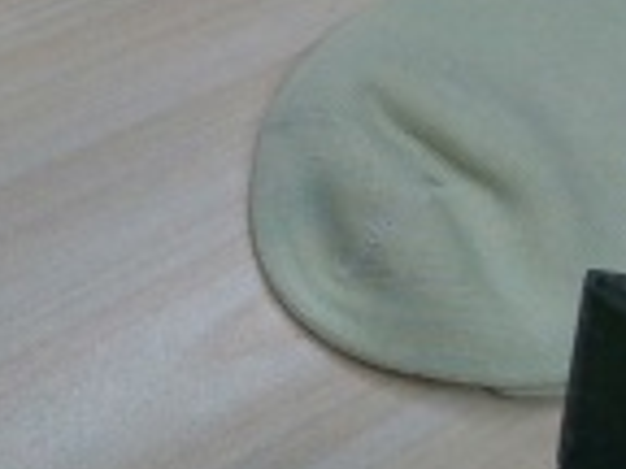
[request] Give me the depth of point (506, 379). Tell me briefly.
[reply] 15.6cm from the camera.
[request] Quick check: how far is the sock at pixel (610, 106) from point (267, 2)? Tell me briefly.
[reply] Close to 7.0cm.
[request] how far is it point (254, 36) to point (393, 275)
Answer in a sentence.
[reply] The distance is about 5.5cm.
